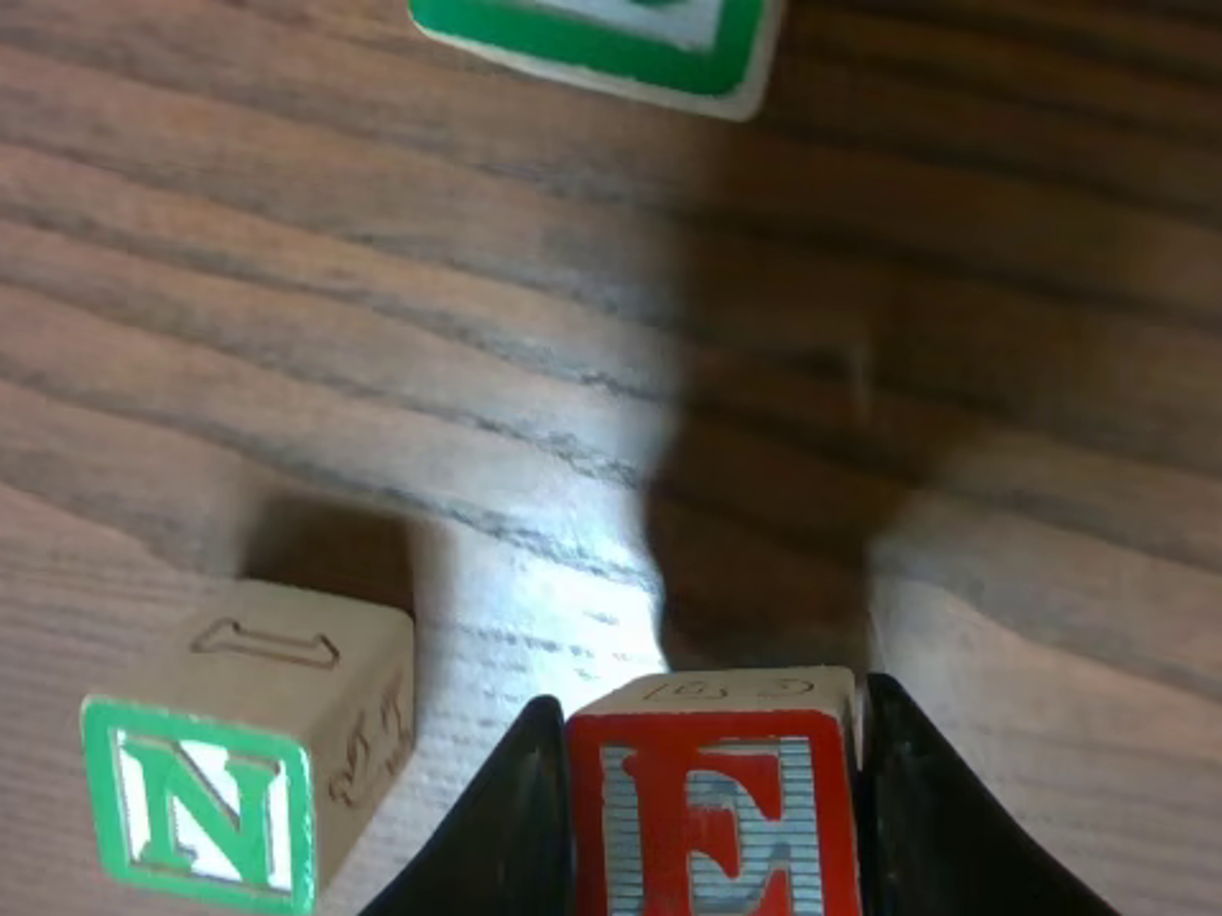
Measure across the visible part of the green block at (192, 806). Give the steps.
Physical size ~ 2.9 cm
Endpoints: (90, 787), (311, 830)
Size in the image = sqrt((311 - 90)**2 + (830 - 787)**2) = 225 px
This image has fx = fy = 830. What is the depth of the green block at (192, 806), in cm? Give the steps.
Depth = focal length * physical size / size in the image = 830 * 2.9 / 225 = 10.7 cm
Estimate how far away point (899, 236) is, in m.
0.10
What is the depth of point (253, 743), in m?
0.10
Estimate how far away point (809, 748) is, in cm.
8.0
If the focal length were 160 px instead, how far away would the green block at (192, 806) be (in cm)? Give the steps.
Depth = focal length * physical size / size in the image = 160 * 2.9 / 225 = 2.1 cm
